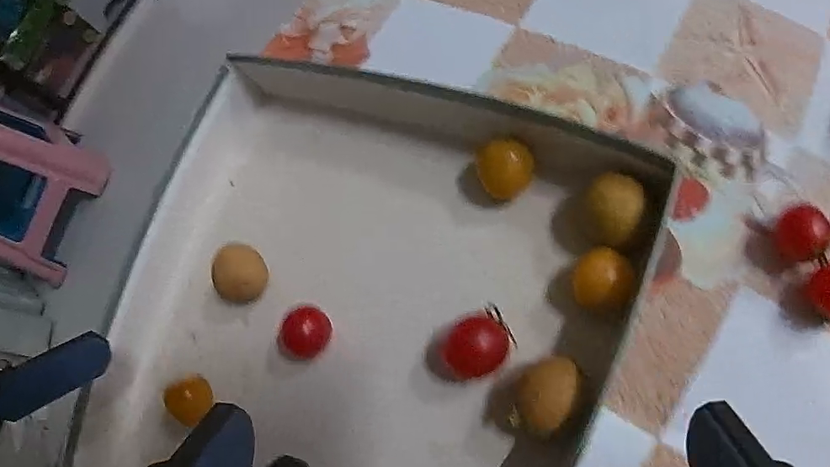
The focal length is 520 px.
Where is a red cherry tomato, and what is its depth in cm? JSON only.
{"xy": [305, 330], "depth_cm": 18.9}
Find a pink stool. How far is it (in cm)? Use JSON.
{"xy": [25, 223], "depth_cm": 100.7}
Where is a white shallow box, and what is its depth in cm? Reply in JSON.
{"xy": [343, 174], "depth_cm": 22.2}
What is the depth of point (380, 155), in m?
0.220
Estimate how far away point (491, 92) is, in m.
0.217
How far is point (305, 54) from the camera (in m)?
0.252
